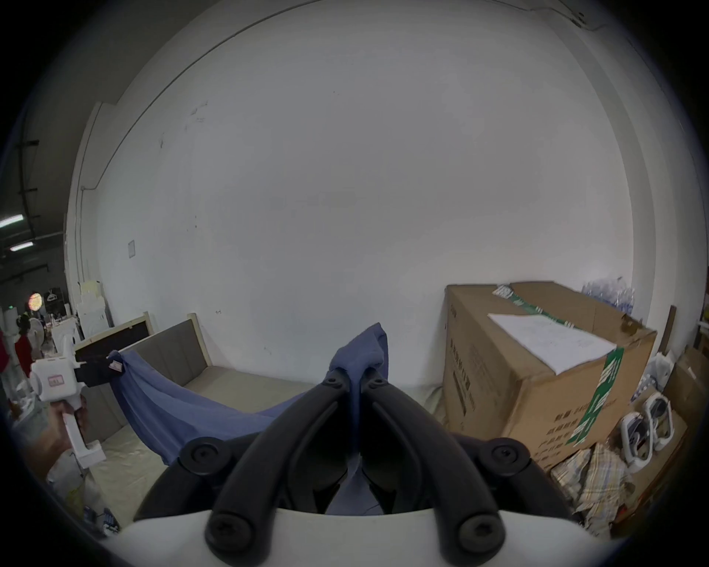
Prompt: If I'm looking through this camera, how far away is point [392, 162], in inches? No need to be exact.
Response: Around 29 in

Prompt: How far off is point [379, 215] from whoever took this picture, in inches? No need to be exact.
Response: Around 31 in

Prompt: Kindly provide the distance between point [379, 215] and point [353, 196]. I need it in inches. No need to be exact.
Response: Around 5 in

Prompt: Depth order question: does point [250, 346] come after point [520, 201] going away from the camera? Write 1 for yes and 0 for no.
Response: 1

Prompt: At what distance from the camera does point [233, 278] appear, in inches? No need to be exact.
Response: Around 40 in

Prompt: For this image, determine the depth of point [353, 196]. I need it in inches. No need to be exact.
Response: Around 32 in

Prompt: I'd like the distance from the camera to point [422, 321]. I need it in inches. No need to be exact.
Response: Around 34 in

